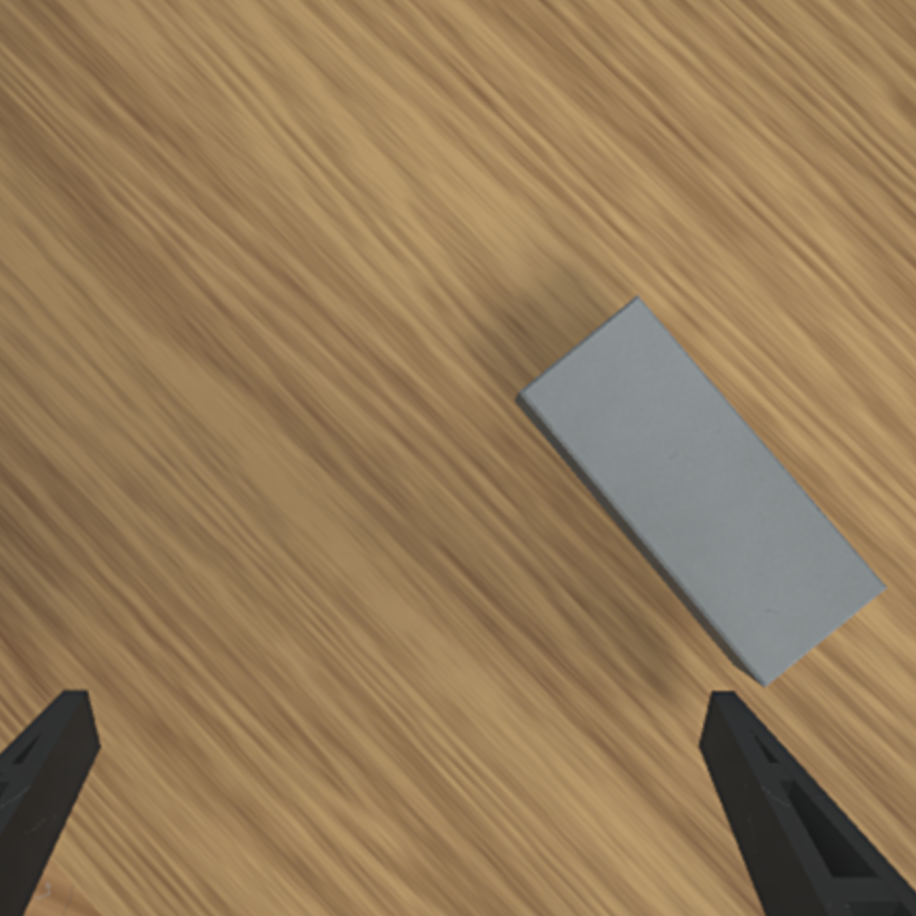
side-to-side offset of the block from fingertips It comes to 52 mm to the right.
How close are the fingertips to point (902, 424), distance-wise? That's about 111 mm.
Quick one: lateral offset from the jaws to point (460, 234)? About 12 mm to the right.
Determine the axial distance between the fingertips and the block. The block: 14 mm.
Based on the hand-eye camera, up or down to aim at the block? Up from the camera's view.
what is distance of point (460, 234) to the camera Depth: 150 mm.
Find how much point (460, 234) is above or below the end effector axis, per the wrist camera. Moving 75 mm up aligns it.
